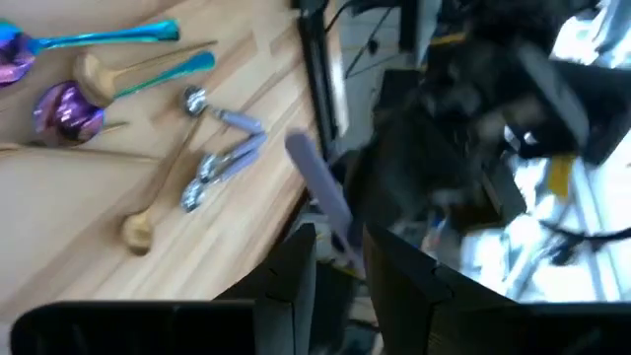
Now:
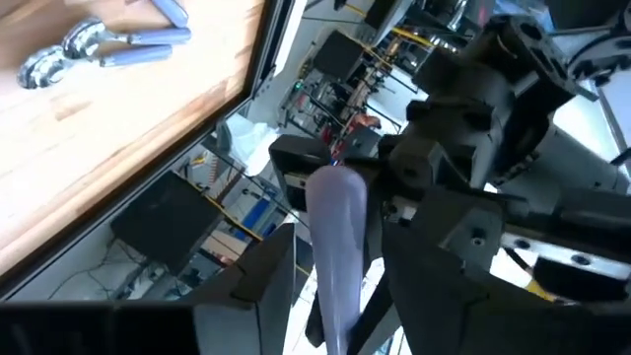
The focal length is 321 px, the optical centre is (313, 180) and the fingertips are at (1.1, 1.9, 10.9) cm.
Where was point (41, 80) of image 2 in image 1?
[193, 204]
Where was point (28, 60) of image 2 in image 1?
[182, 195]
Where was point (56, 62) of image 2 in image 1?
[197, 189]
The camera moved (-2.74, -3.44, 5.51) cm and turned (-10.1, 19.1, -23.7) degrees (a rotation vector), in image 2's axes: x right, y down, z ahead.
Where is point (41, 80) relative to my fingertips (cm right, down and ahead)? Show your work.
Match in image 1: (193, 204)
Lens distortion: small, but the parallax is too slight for a reliable depth
Depth ≈ 22.5 cm
Right of the camera ≈ -19.2 cm
Down from the camera ≈ -7.1 cm
From the fingertips = (right, down, depth) - fingertips = (-19.2, -7.1, 22.5) - (1.1, 1.9, 10.9) = (-20.3, -9.0, 11.6) cm
Would the fingertips close on that exact spot? no
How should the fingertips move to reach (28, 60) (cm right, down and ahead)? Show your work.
Match in image 1: (182, 195)
Lens distortion: small, but the parallax is too slight for a reliable depth
Depth ≈ 21.2 cm
Right of the camera ≈ -19.0 cm
Down from the camera ≈ -8.0 cm
From the fingertips = (right, down, depth) - fingertips = (-19.0, -8.0, 21.2) - (1.1, 1.9, 10.9) = (-20.1, -9.9, 10.3) cm
Would the fingertips close on that exact spot? no
